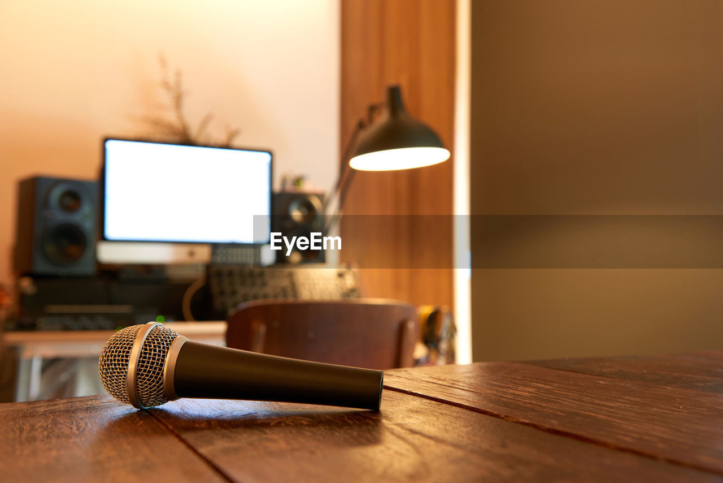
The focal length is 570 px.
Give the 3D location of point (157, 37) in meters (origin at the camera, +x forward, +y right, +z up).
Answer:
(2.27, -0.82, 0.82)

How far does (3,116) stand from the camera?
6.62 ft

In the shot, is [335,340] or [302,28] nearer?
[335,340]

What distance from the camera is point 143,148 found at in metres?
1.85

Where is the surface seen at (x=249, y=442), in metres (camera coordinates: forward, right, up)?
(0.28, -0.05, -0.10)

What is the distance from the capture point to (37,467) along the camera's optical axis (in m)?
0.24

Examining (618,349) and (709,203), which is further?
(618,349)

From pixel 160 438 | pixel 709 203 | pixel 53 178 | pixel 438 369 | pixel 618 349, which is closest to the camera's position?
pixel 160 438

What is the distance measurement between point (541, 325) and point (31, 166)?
1836mm

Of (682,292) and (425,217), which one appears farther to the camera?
(425,217)

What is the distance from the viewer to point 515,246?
5.41ft

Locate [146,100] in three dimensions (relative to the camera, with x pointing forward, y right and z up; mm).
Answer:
(2232, -847, 554)

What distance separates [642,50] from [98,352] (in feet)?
5.06

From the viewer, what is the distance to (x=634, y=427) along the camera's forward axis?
0.30m

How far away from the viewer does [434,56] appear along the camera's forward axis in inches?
91.0

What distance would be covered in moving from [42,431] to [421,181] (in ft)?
6.95

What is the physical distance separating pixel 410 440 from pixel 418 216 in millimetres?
2081

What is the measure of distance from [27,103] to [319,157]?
1.16 meters

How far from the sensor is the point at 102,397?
1.34 ft

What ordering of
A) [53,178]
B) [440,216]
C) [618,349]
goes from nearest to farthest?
[618,349] < [53,178] < [440,216]

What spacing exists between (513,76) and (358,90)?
1.04m

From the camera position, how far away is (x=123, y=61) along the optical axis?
7.20ft

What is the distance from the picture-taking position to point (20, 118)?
204 cm
